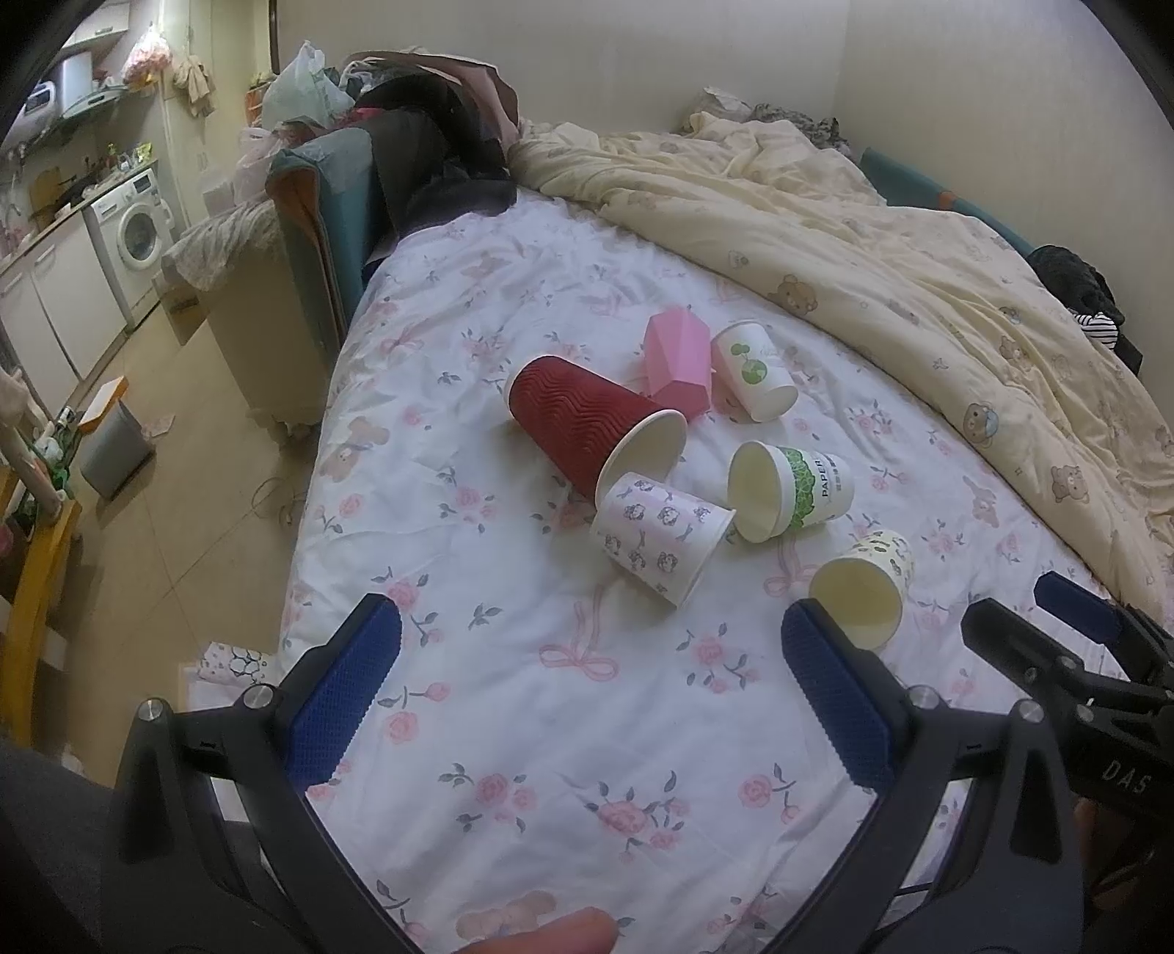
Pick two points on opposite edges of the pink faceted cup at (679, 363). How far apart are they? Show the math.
True size ≈ 6.2 cm
Endpoints: (643, 363), (711, 363)
Size in the image = 711 − 643 = 68 px
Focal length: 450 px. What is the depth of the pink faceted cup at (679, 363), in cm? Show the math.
Depth = focal length × true size ÷ size in the image = 450 × 6.2 ÷ 68 = 41.0 cm
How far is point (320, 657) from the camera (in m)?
0.077
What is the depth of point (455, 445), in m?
0.342
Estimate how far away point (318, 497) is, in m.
0.290
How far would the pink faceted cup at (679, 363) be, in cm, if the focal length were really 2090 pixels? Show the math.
Depth = focal length × true size ÷ size in the image = 2090 × 6.2 ÷ 68 = 190.6 cm
